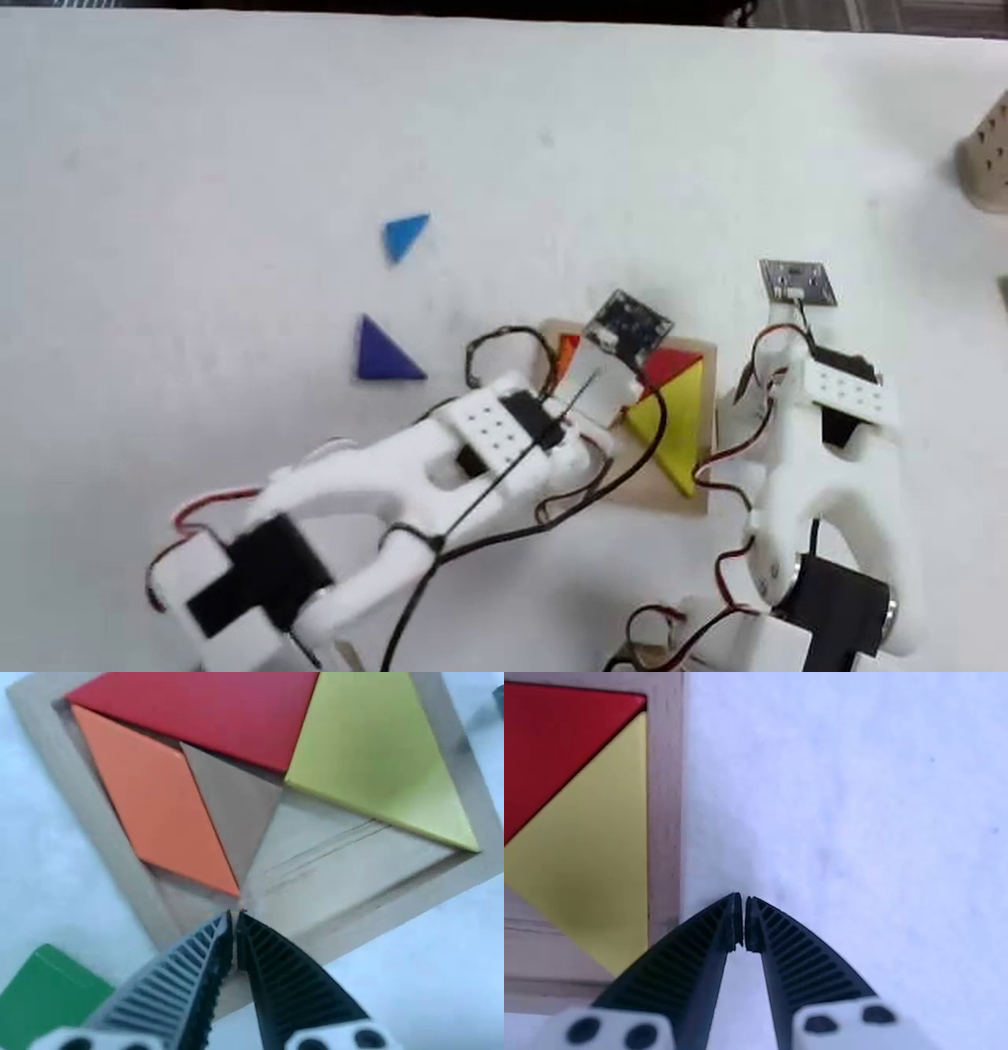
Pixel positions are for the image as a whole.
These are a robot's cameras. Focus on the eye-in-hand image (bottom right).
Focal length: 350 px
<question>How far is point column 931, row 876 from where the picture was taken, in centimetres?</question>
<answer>About 11.7 cm from the camera.</answer>
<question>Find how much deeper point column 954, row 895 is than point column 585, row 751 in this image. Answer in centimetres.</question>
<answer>by 2.6 cm</answer>
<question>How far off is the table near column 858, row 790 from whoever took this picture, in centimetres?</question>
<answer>Close to 10.8 cm.</answer>
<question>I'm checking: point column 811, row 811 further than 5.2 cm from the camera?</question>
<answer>Yes</answer>
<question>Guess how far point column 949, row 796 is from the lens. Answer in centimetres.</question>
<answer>10.8 cm, roughly.</answer>
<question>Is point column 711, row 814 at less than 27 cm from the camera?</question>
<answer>Yes</answer>
